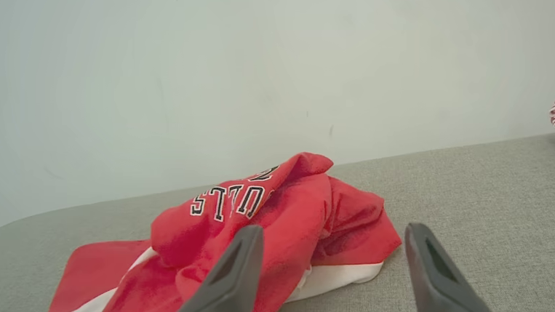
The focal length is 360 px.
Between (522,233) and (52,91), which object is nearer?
(522,233)

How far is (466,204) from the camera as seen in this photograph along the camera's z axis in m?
0.273

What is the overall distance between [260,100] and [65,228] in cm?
33.1

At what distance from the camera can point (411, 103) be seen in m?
0.558

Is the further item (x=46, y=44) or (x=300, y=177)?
(x=46, y=44)

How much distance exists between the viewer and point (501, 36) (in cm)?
49.3

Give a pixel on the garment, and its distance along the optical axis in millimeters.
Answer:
(288, 239), 183 millimeters

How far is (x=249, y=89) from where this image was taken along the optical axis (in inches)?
24.73

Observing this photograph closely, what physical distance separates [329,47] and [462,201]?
0.358 metres

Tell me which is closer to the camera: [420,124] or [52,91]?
[420,124]

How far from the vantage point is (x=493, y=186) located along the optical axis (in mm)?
288

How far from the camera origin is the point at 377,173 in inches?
15.34

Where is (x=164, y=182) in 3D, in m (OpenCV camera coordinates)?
(-0.211, 0.053, 0.737)

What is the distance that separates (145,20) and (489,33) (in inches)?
20.46

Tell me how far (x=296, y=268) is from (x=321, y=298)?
60 millimetres

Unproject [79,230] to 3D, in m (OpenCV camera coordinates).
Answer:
(-0.236, 0.092, 0.468)

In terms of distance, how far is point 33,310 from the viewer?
0.320 metres

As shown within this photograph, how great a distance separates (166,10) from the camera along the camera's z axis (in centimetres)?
62.4
